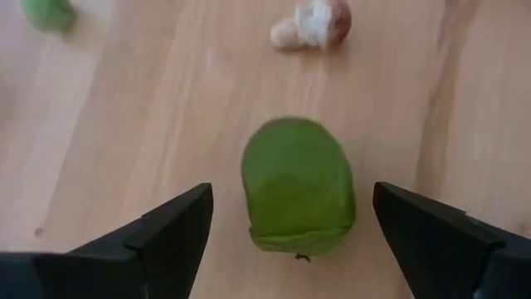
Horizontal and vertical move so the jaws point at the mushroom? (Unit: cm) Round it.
right: 1 cm; up: 7 cm
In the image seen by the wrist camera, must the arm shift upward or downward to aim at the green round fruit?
up
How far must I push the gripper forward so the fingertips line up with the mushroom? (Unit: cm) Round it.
around 3 cm
